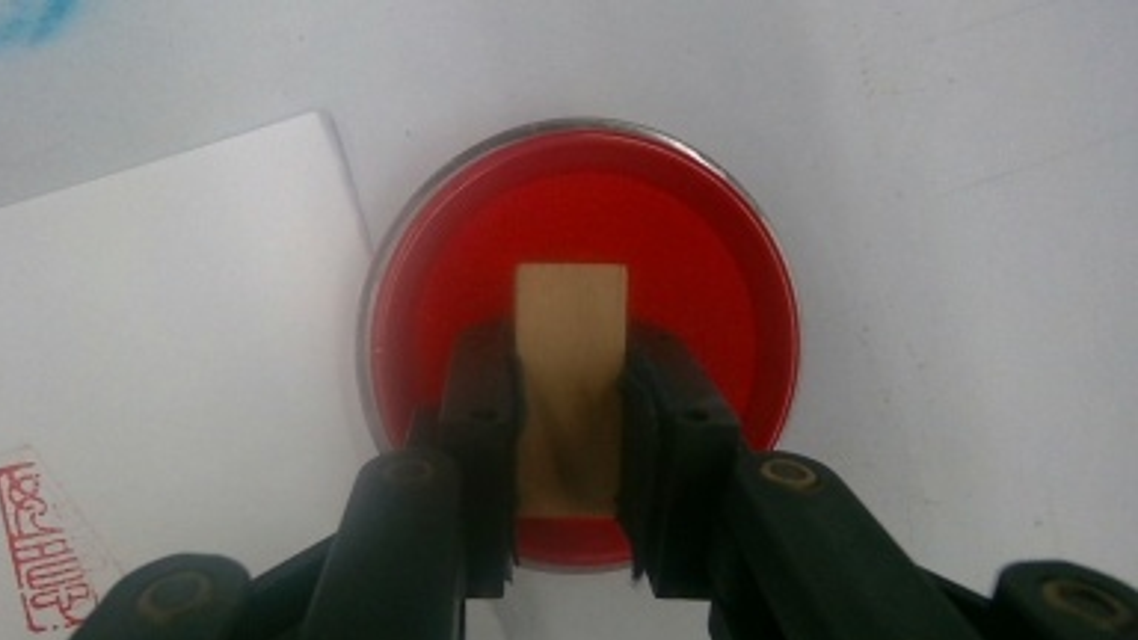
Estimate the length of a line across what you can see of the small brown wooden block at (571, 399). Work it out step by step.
Actual size ≈ 3.5 cm
Opposite edges: (571, 265), (571, 514)
Apparent size = 514 − 265 = 249 px
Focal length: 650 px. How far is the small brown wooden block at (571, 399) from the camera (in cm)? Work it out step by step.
Distance from the camera = focal length × actual size / apparent size = 650 × 3.5 / 249 = 9.1 cm
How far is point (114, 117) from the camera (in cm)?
11.5
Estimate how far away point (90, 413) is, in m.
0.118
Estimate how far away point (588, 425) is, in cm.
9.1
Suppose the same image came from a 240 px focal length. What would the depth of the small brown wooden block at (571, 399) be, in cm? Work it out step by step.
Distance from the camera = focal length × actual size / apparent size = 240 × 3.5 / 249 = 3.4 cm
